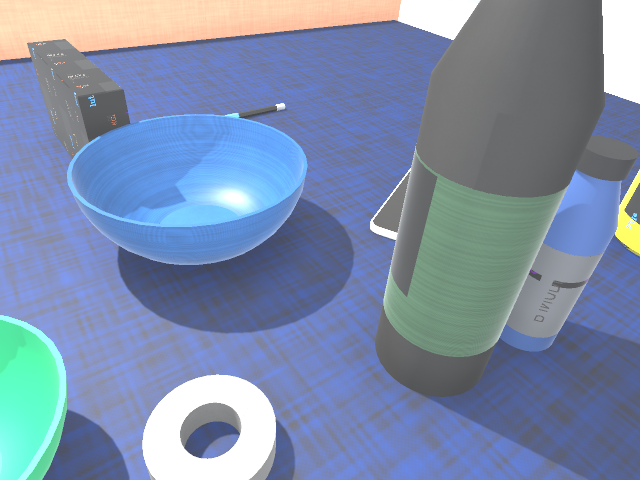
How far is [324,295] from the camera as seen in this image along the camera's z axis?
14.17 inches

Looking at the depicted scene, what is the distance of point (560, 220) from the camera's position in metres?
0.27

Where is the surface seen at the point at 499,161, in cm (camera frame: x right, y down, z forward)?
(7.5, -3.3, 19.5)

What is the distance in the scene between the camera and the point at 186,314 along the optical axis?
1.099 feet

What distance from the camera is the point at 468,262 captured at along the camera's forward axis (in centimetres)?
22.8

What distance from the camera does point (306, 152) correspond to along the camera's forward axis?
0.55m

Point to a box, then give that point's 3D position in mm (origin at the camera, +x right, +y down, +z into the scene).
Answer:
[76,94], at (-200, -120, 380)

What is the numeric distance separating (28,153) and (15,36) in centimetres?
35.3

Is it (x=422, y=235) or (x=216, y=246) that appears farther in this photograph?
(x=216, y=246)

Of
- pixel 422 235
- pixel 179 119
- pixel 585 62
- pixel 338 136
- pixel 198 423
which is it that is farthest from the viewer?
pixel 338 136

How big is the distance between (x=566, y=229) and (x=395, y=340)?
0.12 m

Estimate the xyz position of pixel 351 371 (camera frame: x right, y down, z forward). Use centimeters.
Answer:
(2.1, 8.7, 30.5)

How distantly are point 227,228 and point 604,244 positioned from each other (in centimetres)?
23.4

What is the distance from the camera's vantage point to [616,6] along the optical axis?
211.0cm

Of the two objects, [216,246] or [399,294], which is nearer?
[399,294]

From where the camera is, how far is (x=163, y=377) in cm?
29.2

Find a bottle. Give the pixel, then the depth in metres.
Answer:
(571, 245), 0.273 metres

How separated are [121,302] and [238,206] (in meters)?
0.14

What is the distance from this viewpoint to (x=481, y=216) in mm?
211
